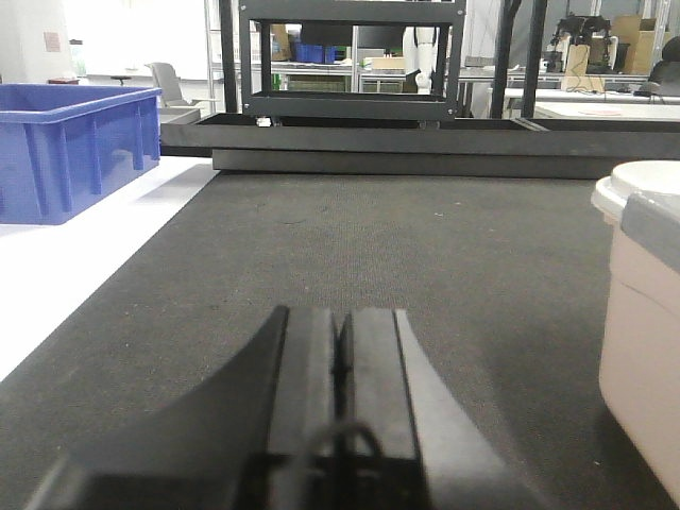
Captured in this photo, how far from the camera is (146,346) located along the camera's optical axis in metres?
0.422

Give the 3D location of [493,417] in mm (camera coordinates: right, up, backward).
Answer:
(109, -121, -342)

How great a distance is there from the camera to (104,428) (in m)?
0.330

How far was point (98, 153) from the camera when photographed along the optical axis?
0.837m

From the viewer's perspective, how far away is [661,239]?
24.8 cm

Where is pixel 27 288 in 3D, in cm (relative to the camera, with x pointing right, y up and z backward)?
(-31.6, -6.1, -55.5)

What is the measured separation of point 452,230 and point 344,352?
2.043ft

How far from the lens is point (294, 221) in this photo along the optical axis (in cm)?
73.7

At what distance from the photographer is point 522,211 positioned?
2.521 feet

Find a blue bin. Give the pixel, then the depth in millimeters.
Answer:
(70, 150), 765 millimeters

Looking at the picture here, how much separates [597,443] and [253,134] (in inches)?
30.87

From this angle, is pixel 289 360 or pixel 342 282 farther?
pixel 342 282

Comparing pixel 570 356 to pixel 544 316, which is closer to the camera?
pixel 570 356

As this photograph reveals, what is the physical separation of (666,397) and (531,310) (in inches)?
8.57

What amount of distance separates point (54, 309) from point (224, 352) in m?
0.196

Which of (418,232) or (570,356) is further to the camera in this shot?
(418,232)

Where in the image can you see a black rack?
(351, 54)

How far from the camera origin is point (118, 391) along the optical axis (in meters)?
0.367

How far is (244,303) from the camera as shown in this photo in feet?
1.619
